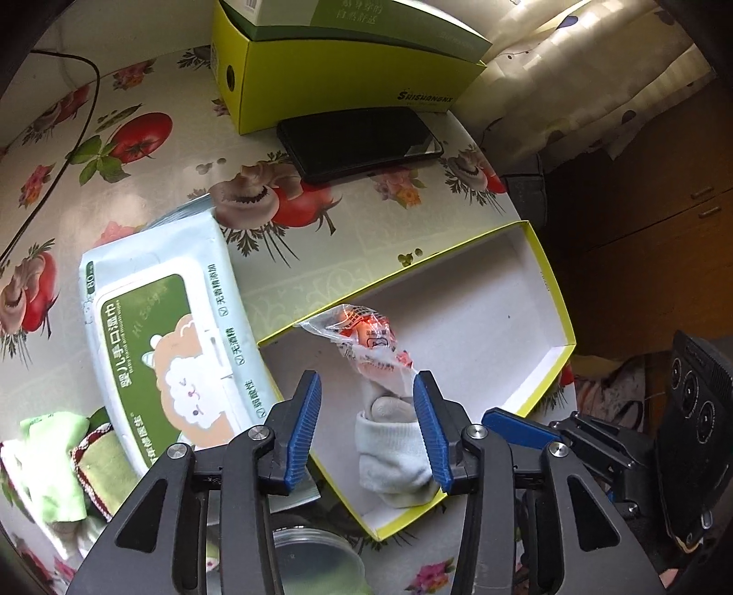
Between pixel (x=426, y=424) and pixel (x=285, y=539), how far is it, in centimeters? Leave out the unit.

9.6

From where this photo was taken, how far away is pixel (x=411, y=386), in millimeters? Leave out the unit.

155

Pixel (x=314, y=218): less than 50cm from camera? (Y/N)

Y

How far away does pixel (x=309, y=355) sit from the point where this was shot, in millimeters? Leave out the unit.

181

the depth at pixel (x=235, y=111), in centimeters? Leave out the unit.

17.6

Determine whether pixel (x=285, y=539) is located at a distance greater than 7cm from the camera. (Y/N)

Y

